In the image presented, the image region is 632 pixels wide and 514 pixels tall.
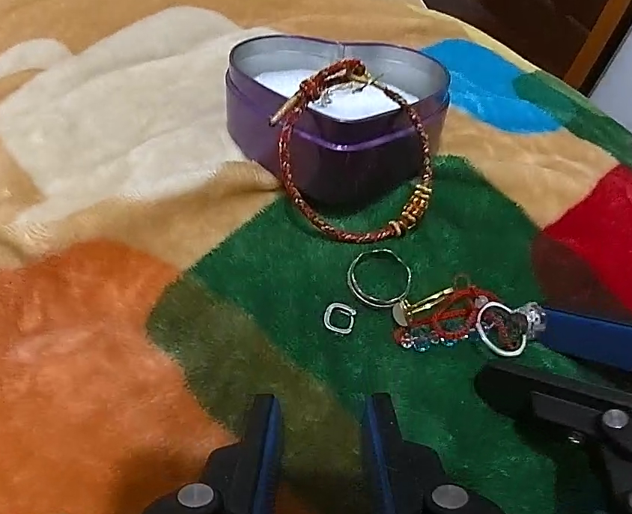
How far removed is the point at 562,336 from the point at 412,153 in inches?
3.55

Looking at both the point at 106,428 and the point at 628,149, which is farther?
the point at 628,149

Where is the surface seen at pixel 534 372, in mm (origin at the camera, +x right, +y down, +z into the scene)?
(64, 33, 122)

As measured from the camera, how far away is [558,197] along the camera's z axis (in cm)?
19.1

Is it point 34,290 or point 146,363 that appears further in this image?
point 34,290

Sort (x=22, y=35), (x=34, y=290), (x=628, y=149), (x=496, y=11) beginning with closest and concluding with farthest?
(x=34, y=290) → (x=22, y=35) → (x=628, y=149) → (x=496, y=11)

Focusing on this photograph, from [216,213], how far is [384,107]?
7.2 cm

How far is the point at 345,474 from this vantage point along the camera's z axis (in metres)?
0.111

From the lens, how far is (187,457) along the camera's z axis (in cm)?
9.6

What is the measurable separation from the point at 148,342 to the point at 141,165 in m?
0.090

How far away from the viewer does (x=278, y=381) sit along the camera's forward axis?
5.06 inches

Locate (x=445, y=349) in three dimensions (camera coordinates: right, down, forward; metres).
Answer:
(0.042, 0.030, 0.144)

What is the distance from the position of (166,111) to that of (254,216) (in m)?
0.084

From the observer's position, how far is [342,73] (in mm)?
150

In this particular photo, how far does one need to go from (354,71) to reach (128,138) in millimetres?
108

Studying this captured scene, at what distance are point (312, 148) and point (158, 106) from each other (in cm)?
10.0

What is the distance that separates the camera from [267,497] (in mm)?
80

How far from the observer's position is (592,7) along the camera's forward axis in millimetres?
1375

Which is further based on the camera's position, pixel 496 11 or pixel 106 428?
pixel 496 11

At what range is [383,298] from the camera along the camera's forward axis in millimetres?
154

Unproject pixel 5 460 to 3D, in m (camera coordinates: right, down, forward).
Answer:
(-0.069, 0.043, 0.077)

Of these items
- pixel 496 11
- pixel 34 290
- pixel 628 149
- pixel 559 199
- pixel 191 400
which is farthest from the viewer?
pixel 496 11

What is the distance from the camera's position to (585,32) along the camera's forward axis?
145.6cm
